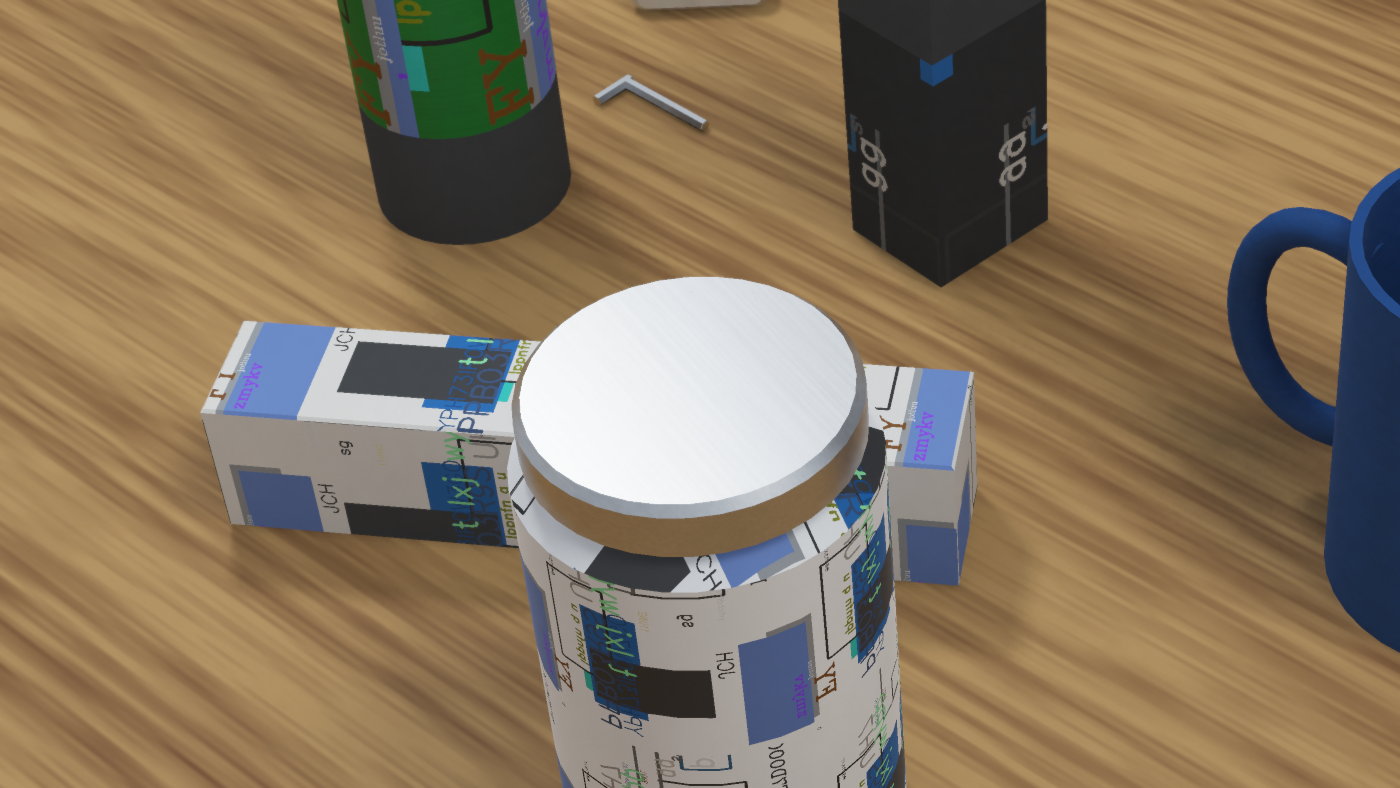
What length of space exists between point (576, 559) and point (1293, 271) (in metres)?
0.313

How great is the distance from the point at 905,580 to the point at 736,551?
171mm

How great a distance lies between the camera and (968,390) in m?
0.749

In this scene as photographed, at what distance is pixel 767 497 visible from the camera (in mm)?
587

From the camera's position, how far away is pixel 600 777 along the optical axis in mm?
649

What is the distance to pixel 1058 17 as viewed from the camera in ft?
3.081

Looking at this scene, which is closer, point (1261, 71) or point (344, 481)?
point (344, 481)

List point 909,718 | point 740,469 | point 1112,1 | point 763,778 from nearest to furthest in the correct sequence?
point 740,469
point 763,778
point 909,718
point 1112,1

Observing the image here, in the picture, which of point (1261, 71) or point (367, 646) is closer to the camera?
point (367, 646)

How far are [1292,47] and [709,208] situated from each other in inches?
7.60

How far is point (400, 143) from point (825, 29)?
16.1cm

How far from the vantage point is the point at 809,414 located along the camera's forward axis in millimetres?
601

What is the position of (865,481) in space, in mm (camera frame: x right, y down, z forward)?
(35, 18, 611)

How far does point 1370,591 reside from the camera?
72.4 centimetres

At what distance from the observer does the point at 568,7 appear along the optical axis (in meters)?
0.967

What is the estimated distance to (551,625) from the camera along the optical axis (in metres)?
0.627

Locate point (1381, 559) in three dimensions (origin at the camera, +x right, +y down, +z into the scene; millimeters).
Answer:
(166, 40, 713)
